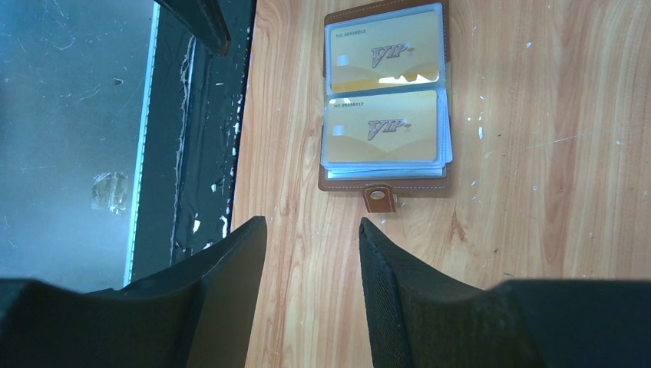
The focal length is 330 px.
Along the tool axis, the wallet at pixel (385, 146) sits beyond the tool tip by 10.3 centimeters.
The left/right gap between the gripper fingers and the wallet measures 5.4 centimeters to the right.
